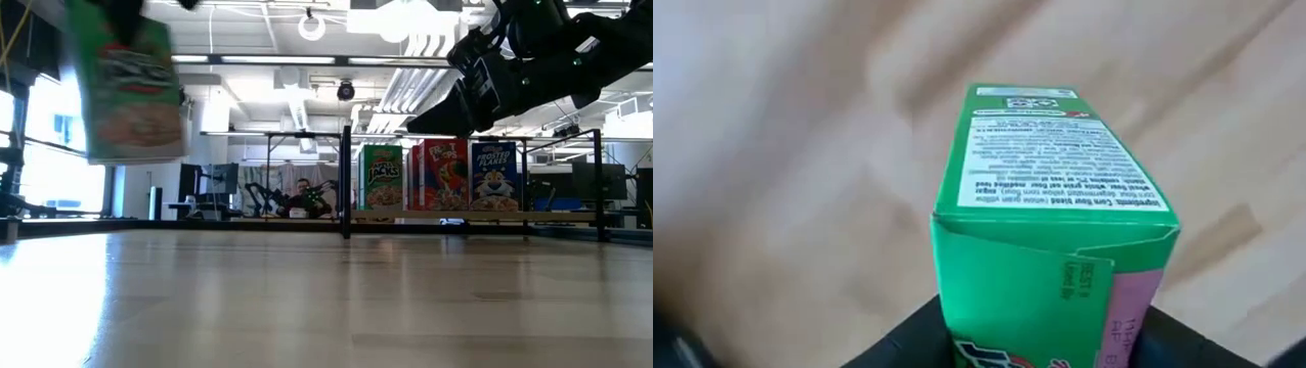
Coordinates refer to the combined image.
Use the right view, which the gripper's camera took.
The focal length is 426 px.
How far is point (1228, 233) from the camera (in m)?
0.291
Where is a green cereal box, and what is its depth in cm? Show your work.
Position in the image: (1049, 216)
Opposite edges: (937, 274), (1161, 274)
Apparent span = 1161 - 937 = 224 px
True span ≈ 3.7 cm
Depth = focal length × true span / apparent span = 426 × 3.7 / 224 = 7.0 cm
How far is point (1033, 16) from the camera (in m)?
0.238
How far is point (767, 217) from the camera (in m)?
0.264
